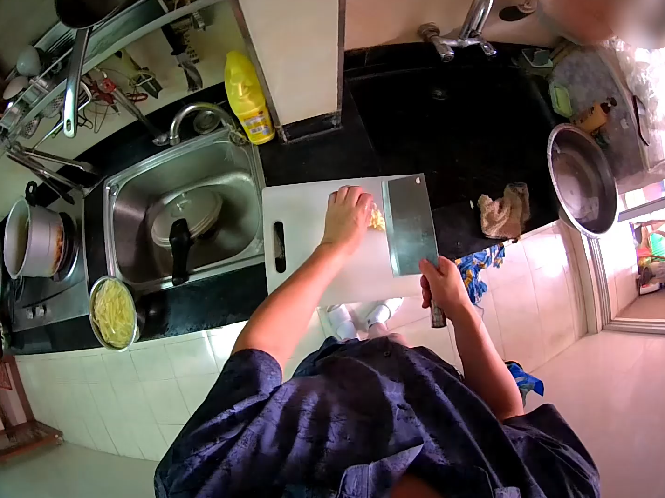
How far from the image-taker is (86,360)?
119.9 cm

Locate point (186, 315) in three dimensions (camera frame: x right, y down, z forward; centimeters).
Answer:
(-34.9, 16.3, 61.1)

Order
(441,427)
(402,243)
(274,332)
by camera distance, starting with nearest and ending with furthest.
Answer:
(441,427) → (274,332) → (402,243)

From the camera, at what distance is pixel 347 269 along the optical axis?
598 millimetres

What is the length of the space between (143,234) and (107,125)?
16.69 inches

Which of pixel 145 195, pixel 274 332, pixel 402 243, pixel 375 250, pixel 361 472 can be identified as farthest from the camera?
pixel 145 195

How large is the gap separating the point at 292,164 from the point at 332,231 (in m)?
0.28

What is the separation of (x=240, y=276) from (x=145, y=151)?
23.63 inches

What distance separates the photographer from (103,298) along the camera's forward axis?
0.55 metres

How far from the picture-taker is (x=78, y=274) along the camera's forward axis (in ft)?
2.00

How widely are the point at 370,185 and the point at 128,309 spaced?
0.63 metres

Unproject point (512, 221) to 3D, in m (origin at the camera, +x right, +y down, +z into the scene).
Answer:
(0.445, -0.064, 0.605)

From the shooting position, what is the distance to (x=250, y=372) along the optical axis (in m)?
0.30

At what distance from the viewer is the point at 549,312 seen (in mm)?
1237

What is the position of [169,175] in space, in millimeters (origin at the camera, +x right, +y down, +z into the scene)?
(-509, -224, 766)

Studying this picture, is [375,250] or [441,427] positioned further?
[375,250]

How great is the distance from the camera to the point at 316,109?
544mm

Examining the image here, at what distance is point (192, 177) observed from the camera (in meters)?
0.83

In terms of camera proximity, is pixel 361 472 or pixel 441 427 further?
pixel 441 427

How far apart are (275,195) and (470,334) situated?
1.595ft

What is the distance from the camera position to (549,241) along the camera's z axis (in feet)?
4.22

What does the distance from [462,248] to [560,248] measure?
120.5 centimetres
